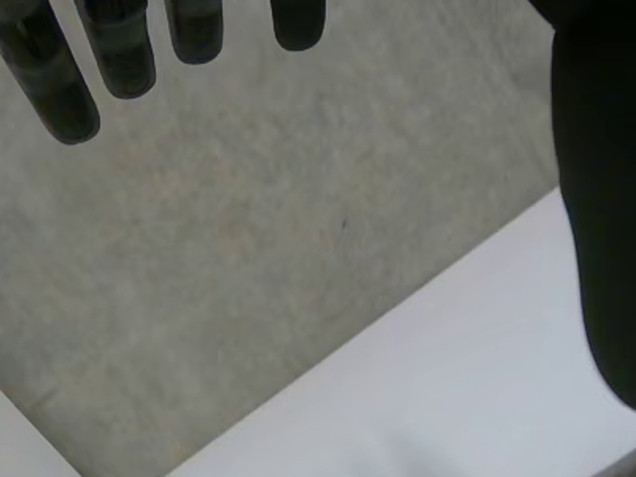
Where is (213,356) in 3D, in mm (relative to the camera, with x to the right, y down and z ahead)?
(-104, 118, 615)

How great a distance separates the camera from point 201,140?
589mm

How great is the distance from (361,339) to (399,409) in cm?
17.2

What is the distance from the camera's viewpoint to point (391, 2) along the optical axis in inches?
23.75

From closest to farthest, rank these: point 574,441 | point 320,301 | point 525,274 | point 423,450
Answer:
point 574,441, point 423,450, point 525,274, point 320,301

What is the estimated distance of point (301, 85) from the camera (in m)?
0.60

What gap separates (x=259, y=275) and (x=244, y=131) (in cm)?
13.9

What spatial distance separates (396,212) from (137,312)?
0.892 feet

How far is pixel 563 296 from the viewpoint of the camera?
446 mm

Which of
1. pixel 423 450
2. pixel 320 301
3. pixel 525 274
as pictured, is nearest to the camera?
pixel 423 450

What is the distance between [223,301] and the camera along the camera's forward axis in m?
0.61

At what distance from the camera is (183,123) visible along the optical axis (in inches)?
23.04

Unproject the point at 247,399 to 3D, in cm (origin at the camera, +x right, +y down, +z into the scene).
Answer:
(-7.2, 16.4, 62.4)

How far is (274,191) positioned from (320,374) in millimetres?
183

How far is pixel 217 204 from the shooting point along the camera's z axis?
599mm

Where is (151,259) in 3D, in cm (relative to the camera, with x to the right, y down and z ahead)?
(-15.8, 2.1, 59.5)

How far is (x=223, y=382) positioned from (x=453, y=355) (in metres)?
0.26

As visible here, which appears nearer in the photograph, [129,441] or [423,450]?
[423,450]

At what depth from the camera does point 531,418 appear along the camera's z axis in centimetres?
34.4

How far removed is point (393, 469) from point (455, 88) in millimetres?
389

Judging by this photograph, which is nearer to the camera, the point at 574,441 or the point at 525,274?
the point at 574,441

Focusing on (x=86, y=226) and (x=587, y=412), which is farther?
(x=86, y=226)

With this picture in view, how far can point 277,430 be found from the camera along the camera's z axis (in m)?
0.54
